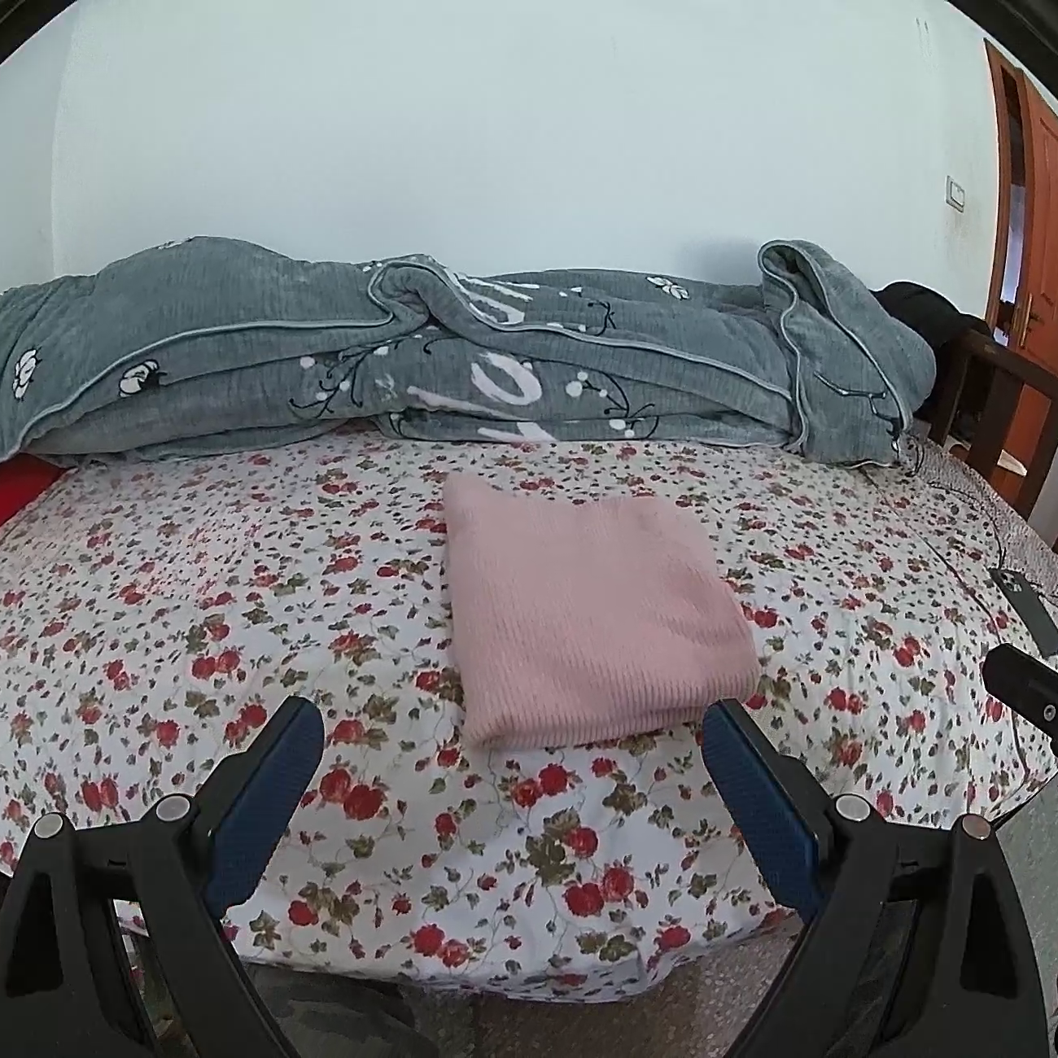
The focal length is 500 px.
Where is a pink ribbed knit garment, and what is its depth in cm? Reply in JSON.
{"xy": [599, 622], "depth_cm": 30.3}
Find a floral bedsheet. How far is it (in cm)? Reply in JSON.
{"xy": [562, 876], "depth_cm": 24.4}
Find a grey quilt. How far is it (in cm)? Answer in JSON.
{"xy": [192, 347], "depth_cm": 50.6}
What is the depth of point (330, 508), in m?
0.521
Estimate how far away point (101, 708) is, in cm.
27.2
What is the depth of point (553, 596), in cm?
32.1
